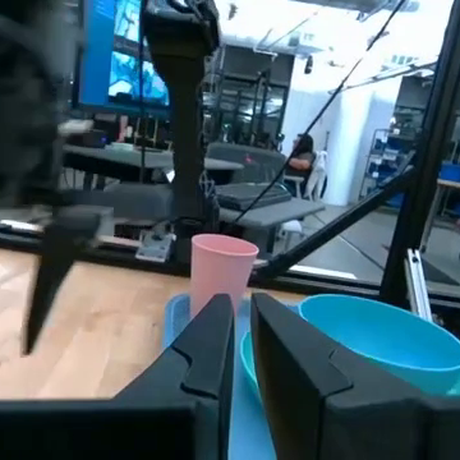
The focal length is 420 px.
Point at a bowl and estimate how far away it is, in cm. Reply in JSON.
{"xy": [404, 343], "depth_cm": 43.3}
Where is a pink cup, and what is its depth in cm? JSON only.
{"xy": [225, 254], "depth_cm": 47.4}
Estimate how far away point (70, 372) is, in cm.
39.2
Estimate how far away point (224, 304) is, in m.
0.098
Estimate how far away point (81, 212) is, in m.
0.228
